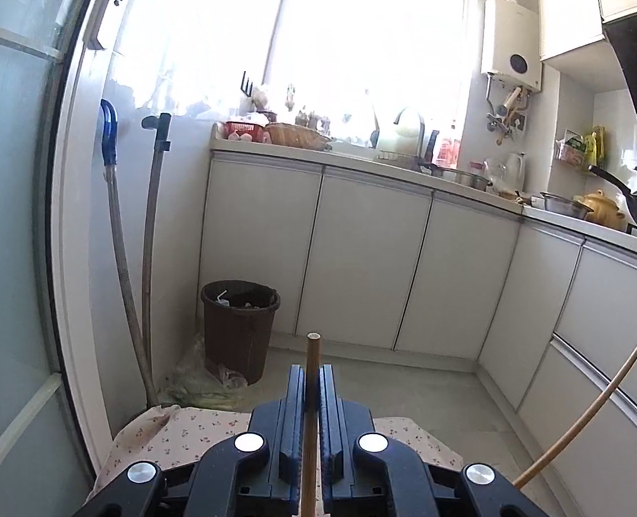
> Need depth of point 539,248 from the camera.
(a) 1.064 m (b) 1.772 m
a
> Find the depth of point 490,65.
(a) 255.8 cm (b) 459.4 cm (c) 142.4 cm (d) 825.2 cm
c
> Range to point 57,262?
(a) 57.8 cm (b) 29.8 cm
b
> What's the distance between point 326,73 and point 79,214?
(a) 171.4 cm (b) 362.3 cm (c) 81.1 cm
a
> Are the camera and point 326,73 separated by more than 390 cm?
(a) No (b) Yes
a
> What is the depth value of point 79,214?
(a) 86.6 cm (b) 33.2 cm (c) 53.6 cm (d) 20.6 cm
b
